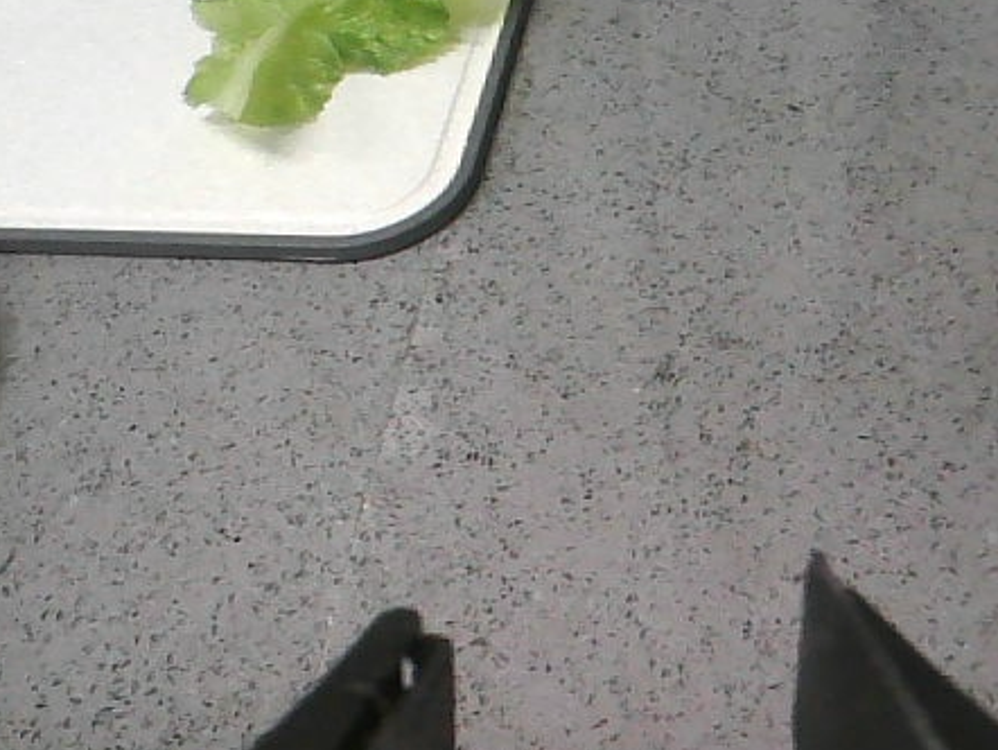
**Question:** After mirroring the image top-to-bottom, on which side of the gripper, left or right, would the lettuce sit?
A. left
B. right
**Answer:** A

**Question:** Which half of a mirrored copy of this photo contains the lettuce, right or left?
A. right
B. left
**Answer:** A

